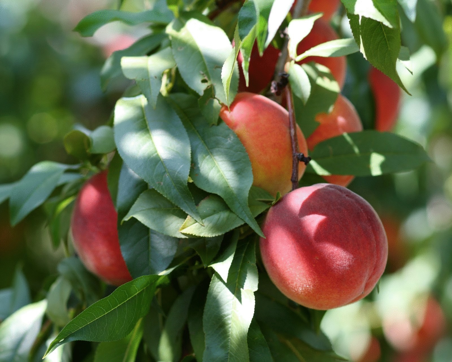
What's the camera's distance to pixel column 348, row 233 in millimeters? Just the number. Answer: 417
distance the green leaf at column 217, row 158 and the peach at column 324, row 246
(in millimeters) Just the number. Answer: 82
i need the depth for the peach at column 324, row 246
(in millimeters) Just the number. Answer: 414
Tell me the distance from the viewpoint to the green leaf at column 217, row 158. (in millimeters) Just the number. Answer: 442
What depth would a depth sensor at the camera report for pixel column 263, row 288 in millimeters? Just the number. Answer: 500
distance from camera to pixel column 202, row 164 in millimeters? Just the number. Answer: 443
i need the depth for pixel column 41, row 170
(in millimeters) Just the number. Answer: 560
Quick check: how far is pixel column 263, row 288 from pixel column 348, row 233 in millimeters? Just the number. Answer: 103
